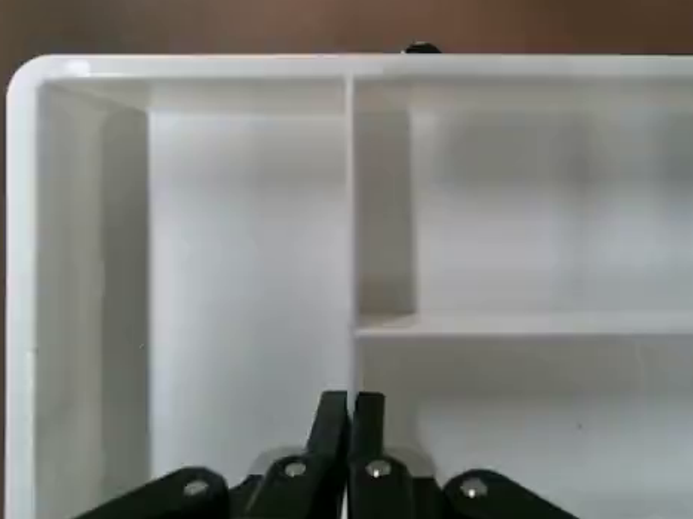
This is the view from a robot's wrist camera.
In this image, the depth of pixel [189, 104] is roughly 18.3 cm.
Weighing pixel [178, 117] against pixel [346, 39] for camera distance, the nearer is pixel [178, 117].
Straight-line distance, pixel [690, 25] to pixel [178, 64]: 27.1 cm.
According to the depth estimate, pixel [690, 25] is 28.9 cm from the camera.
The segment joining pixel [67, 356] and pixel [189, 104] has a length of 8.6 cm.
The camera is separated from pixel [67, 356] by 18.3 cm.
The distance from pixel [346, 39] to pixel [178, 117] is 13.8 cm.
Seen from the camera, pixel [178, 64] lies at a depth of 16.6 cm.
